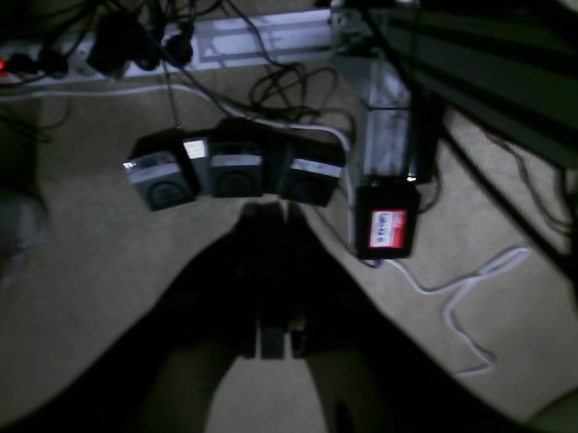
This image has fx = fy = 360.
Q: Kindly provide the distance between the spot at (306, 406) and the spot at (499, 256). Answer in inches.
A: 24in
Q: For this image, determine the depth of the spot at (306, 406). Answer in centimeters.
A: 97cm
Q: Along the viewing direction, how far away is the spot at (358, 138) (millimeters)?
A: 614mm
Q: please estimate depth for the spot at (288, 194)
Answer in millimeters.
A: 658mm
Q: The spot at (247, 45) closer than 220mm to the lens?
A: no
